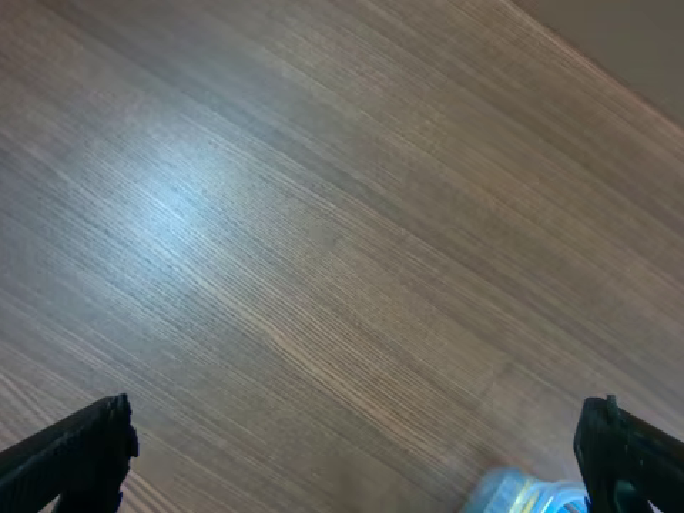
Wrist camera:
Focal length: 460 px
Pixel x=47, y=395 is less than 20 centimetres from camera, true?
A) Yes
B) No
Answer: B)
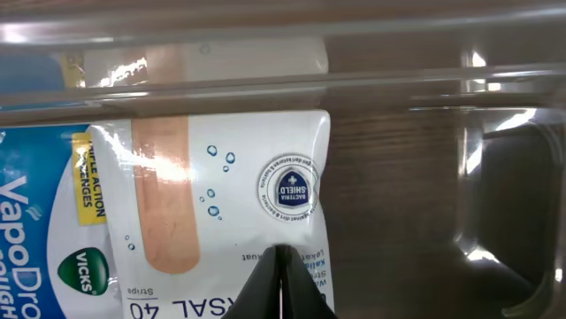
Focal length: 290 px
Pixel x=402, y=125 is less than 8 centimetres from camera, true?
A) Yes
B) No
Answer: B)
